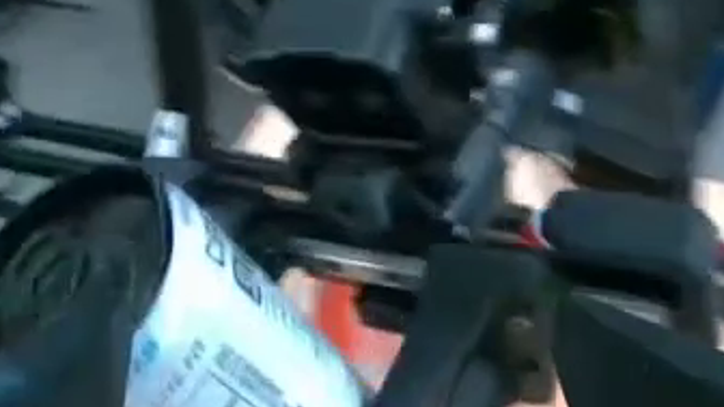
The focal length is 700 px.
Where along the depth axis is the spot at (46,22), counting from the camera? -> It's 260.0 cm away.
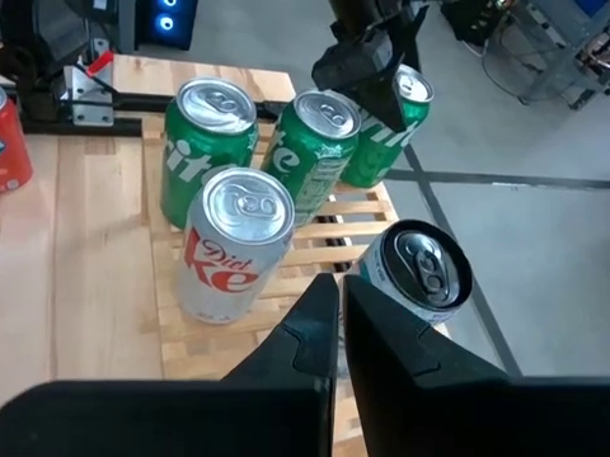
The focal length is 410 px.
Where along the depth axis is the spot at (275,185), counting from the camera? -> It's 25.3 cm away.
